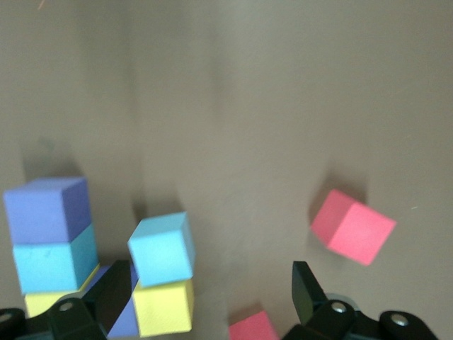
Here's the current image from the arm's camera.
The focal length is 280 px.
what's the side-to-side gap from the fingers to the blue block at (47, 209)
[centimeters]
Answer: left 17.9 cm
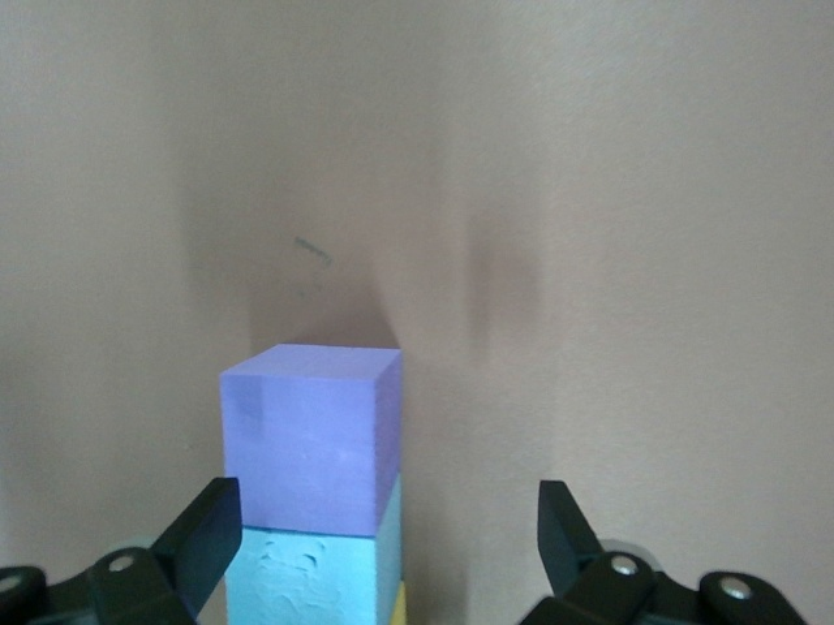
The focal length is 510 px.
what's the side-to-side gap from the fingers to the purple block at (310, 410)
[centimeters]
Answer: left 2.9 cm
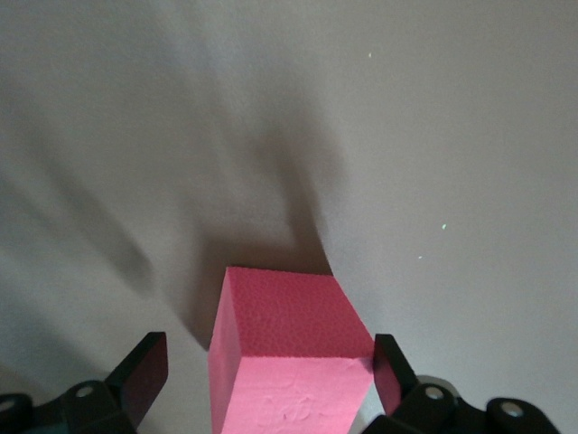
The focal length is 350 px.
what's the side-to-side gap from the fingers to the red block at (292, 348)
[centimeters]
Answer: right 1.0 cm
